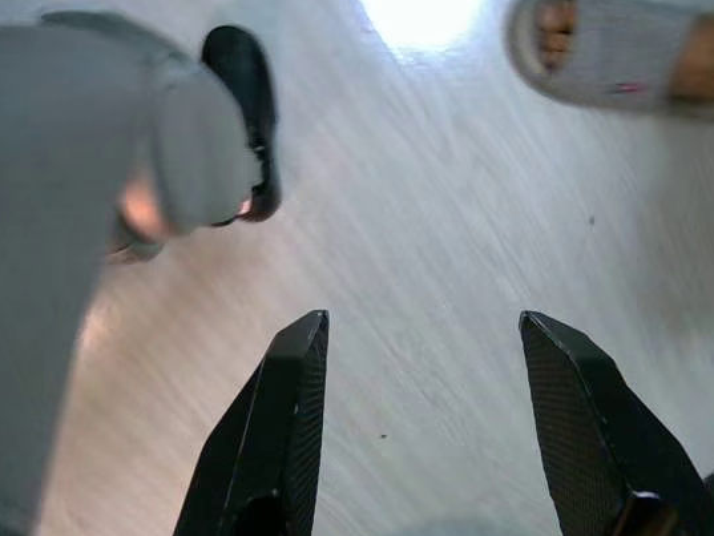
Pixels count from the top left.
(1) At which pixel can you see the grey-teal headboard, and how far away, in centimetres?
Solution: I'd need a view that shows the grey-teal headboard, and this one doesn't.
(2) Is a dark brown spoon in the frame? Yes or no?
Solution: no
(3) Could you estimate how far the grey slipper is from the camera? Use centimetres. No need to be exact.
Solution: 50 centimeters
